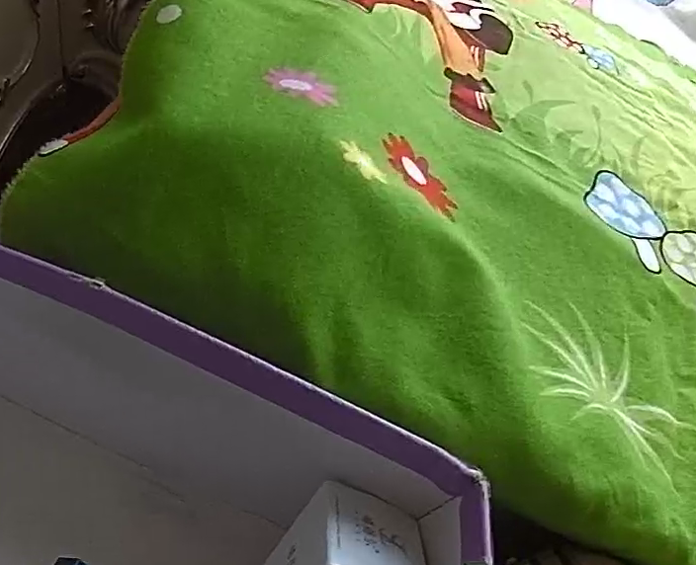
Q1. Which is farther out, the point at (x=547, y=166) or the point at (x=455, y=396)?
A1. The point at (x=547, y=166).

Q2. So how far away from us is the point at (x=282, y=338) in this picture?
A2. 169 millimeters.

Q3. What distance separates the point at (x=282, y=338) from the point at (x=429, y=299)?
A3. 46 millimeters.

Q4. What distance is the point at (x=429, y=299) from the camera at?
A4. 183 millimeters.

